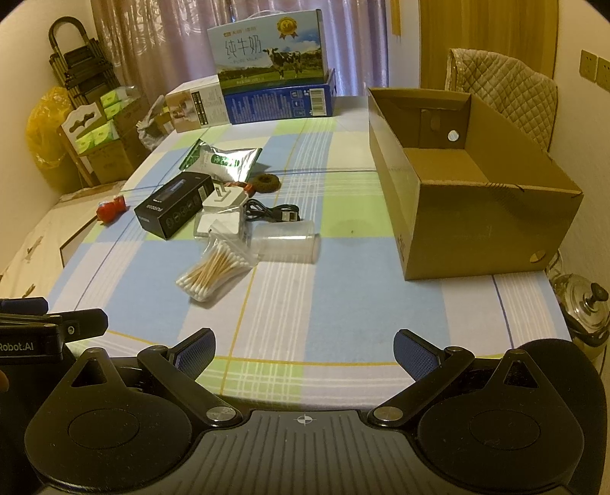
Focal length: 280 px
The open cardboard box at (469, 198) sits 21.8 centimetres from the camera.
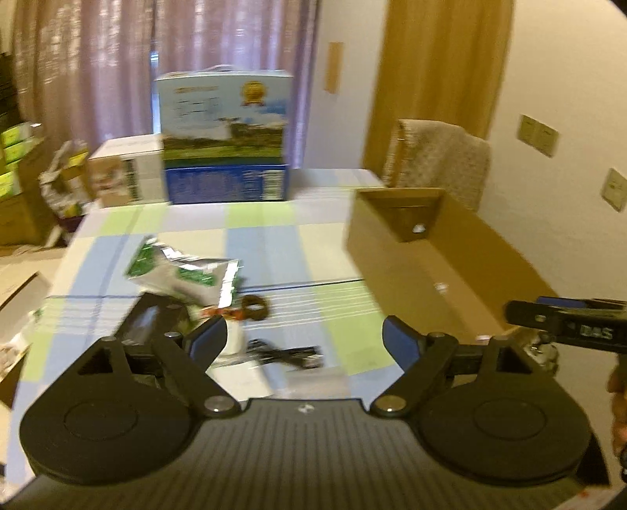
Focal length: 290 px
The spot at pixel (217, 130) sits 54.3 centimetres from the camera.
